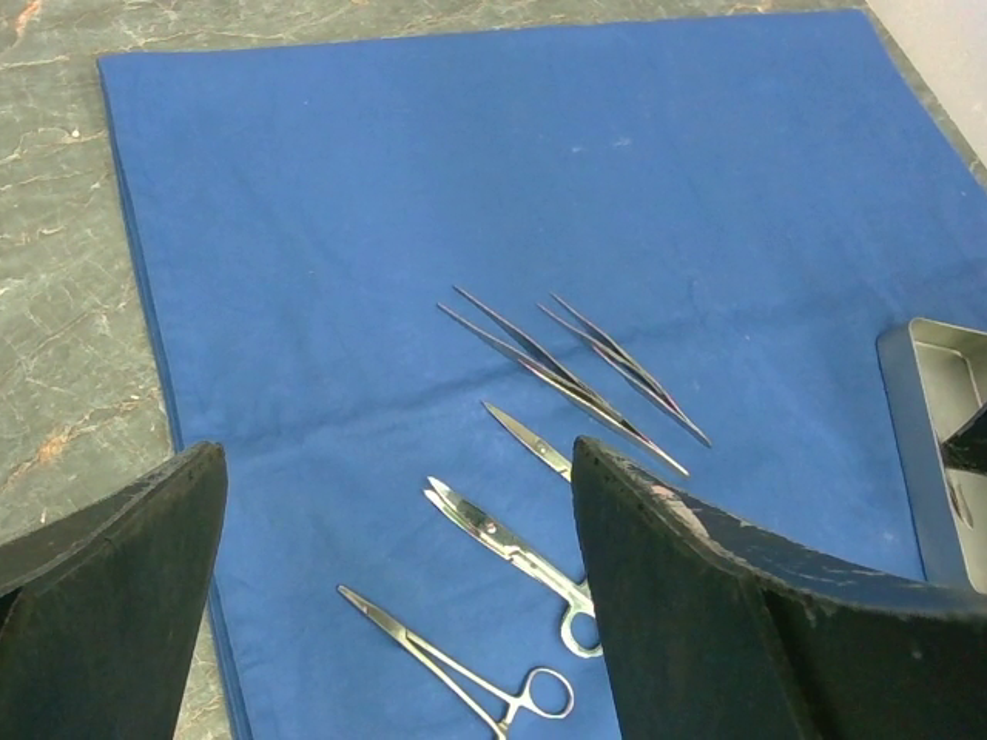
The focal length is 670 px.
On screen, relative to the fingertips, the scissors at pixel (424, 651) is lower.
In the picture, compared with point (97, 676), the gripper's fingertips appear higher.
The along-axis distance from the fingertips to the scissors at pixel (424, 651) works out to 3 cm.
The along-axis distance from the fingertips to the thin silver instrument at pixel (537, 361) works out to 20 cm.
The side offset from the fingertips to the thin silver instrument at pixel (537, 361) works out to 9 cm to the right.
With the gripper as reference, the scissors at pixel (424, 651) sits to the right.
